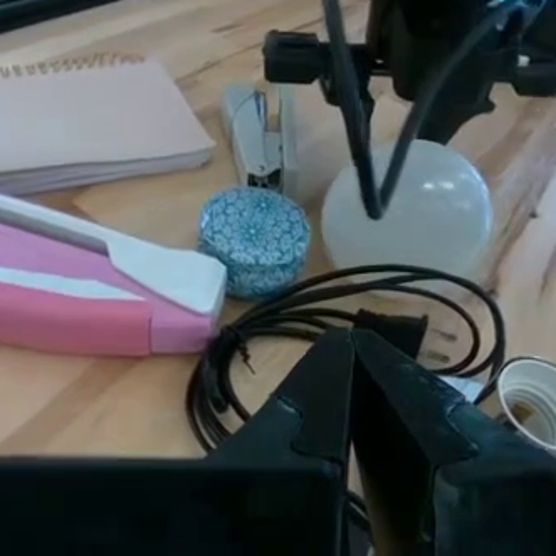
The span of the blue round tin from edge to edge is 0.06m.
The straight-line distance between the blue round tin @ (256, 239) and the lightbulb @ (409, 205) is 0.09m.
